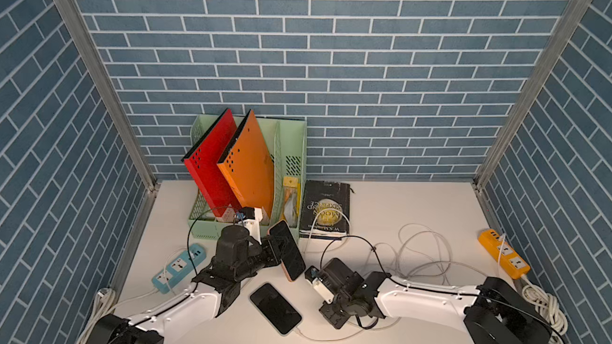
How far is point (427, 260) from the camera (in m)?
1.04
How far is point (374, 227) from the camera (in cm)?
110.7
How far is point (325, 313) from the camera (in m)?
0.80
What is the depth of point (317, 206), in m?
1.13
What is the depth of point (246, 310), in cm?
92.6
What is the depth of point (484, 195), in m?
1.27
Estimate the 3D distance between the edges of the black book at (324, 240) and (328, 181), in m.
0.23
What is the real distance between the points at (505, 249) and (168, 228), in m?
1.03
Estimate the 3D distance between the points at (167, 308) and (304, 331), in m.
0.45
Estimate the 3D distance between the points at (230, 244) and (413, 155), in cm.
78.0
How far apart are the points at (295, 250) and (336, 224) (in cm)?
23.5
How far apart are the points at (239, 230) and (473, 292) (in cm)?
43.3
